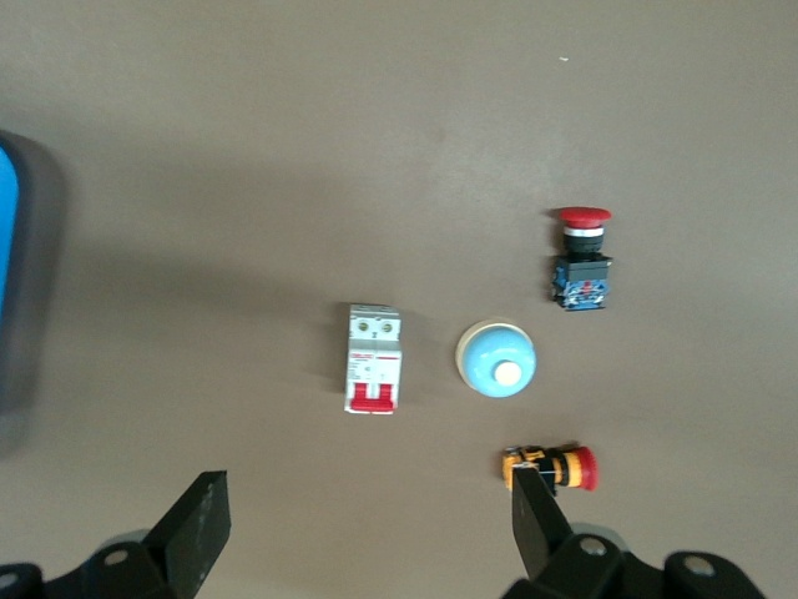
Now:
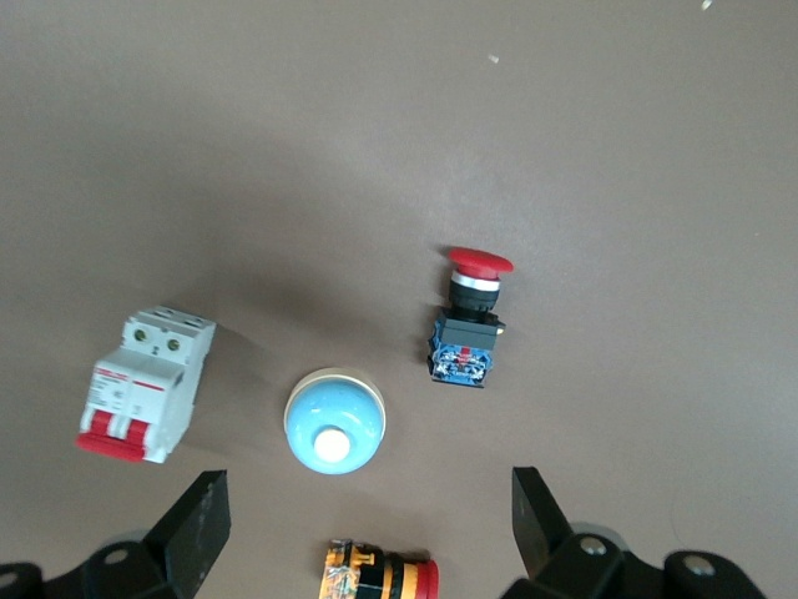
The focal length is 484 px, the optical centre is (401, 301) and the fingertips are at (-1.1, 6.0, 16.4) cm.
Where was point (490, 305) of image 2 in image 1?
[598, 246]
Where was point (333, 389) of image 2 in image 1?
[495, 335]
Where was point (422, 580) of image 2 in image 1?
[582, 461]
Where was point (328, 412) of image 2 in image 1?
[496, 352]
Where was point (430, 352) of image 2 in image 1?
[557, 291]
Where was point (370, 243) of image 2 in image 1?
[496, 222]
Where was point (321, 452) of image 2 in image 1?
[500, 381]
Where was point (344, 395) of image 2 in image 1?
[504, 337]
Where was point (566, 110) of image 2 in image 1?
[626, 84]
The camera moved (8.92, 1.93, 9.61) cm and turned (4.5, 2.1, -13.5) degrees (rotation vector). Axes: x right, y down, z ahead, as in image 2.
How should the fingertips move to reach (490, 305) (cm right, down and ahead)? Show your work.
Same point in image 1: (598, 246)
Lens distortion: small
Corrected for the turn = (598, 246) rotated by (-4.5, -2.1, 13.5) degrees = (580, 329)
Disparity in x = 580 - 490 = 90 px
Pixels from centre = 580 - 401 = 179 px
Depth = (focal length * move right - pixels from centre * move ahead) / disparity = (484 * 8.92 - 179 * 9.61) / 90 = (4317.28 - 1720.19) / 90 = 2597.09 / 90 = 28.9 cm
Right of the camera = (x - centre x) * depth / focal length = (490 - 401) * 28.9 / 484 = 5.3 cm
Down from the camera = (y - centre y) * depth / focal length = (305 - 301) * 28.9 / 484 = 0.2 cm
From the fingertips = (right, down, depth) - fingertips = (5.3, 0.2, 28.9) - (-1.1, 6.0, 16.4) = (6.4, -5.8, 12.5) cm
If I closed now, would that point be between the fingertips? no
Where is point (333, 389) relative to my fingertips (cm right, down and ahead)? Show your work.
Same point in image 1: (495, 335)
Lens distortion: small
Corrected for the turn = (495, 335) rotated by (-4.5, -2.1, 13.5) degrees = (463, 392)
Disparity in x = 463 - 333 = 130 px
Pixels from centre = 463 - 401 = 62 px
Depth = (focal length * move right - pixels from centre * move ahead) / disparity = (484 * 8.92 - 62 * 9.61) / 130 = (4317.28 - 595.82) / 130 = 3721.46 / 130 = 28.6 cm
Right of the camera = (x - centre x) * depth / focal length = (333 - 401) * 28.6 / 484 = -4.0 cm
Down from the camera = (y - centre y) * depth / focal length = (389 - 301) * 28.6 / 484 = 5.2 cm
From the fingertips = (right, down, depth) - fingertips = (-4.0, 5.2, 28.6) - (-1.1, 6.0, 16.4) = (-2.9, -0.8, 12.2) cm
If I closed now, would that point be between the fingertips? no
